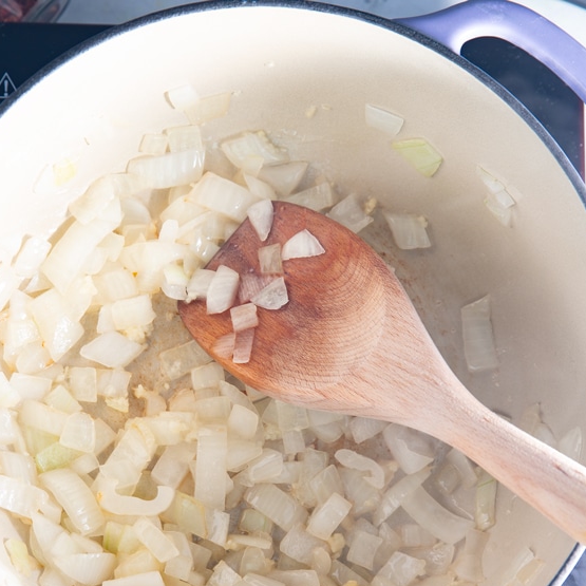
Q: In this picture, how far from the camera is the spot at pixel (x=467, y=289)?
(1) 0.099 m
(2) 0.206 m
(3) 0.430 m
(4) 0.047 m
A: 3
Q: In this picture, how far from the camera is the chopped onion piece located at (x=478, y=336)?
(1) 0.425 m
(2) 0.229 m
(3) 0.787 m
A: 1
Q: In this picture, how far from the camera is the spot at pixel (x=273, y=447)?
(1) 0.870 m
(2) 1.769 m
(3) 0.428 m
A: 3
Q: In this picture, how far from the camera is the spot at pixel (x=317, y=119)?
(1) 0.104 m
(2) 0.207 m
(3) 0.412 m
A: 3
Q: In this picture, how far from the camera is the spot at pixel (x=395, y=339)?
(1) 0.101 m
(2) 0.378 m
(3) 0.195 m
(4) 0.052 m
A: 2
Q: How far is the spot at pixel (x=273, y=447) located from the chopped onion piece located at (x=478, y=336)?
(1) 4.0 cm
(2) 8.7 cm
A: 2
